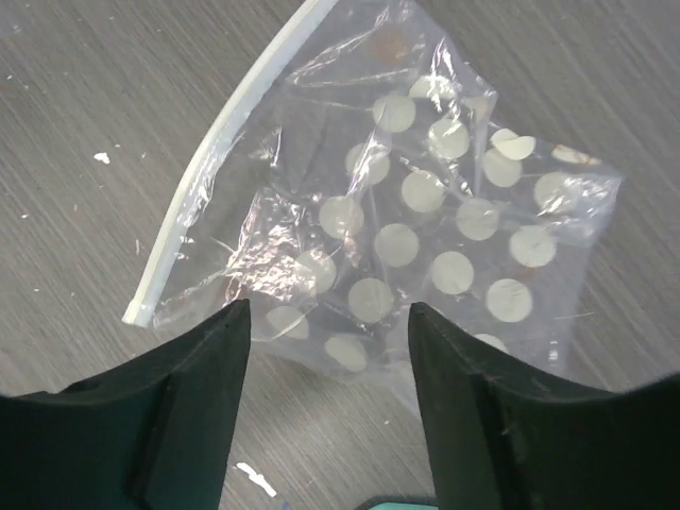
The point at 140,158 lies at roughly 27.8 centimetres from the camera.
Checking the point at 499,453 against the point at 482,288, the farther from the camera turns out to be the point at 482,288.
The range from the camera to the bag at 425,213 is 28.5 centimetres.
